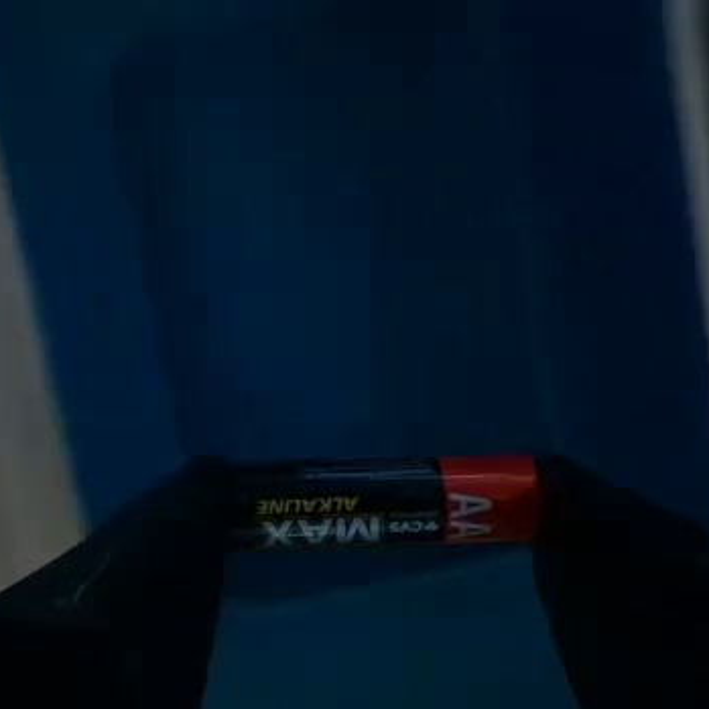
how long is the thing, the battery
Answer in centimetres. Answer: 4.4 centimetres
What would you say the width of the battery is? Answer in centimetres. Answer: 1.2 centimetres
